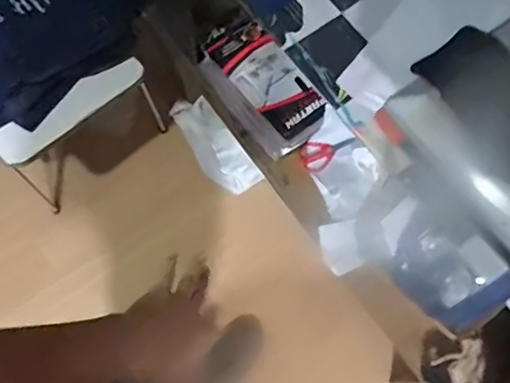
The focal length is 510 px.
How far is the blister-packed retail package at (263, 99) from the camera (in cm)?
125.0
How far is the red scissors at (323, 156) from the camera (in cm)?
126.5
